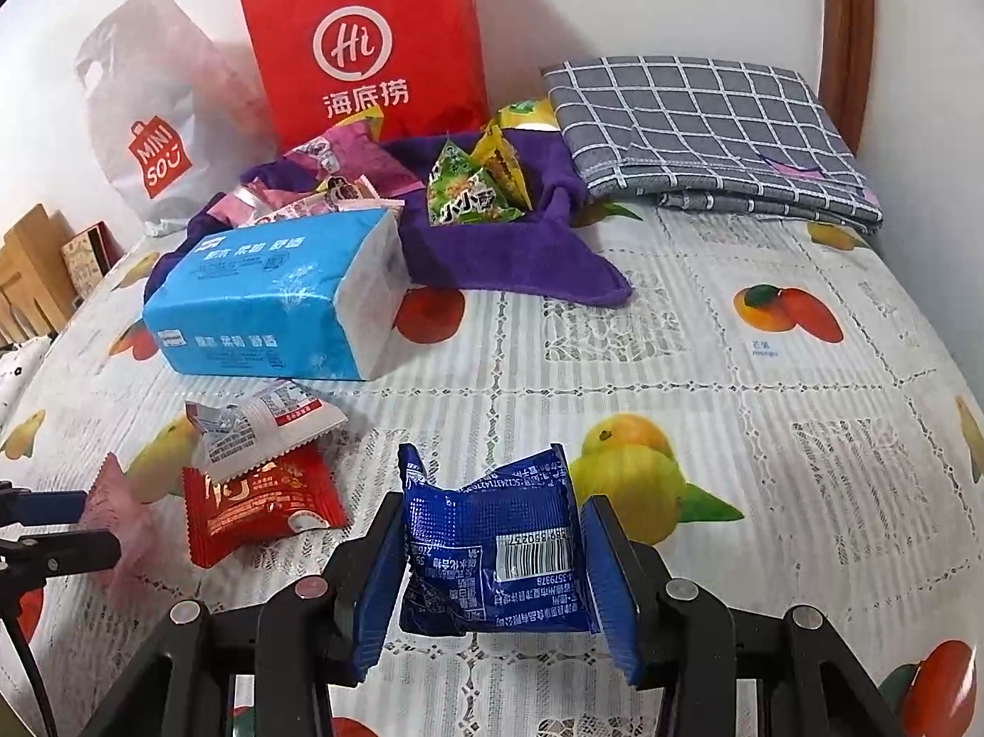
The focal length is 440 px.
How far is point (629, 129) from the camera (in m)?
0.341
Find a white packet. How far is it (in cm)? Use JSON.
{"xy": [245, 434], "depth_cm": 16.5}
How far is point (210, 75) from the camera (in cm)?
31.1
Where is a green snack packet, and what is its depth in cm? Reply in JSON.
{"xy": [462, 193], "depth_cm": 27.8}
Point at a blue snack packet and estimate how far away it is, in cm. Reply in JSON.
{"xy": [494, 549], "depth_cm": 10.1}
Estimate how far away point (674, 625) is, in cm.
6.7
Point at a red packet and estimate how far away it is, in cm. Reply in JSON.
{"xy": [288, 494], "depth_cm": 15.7}
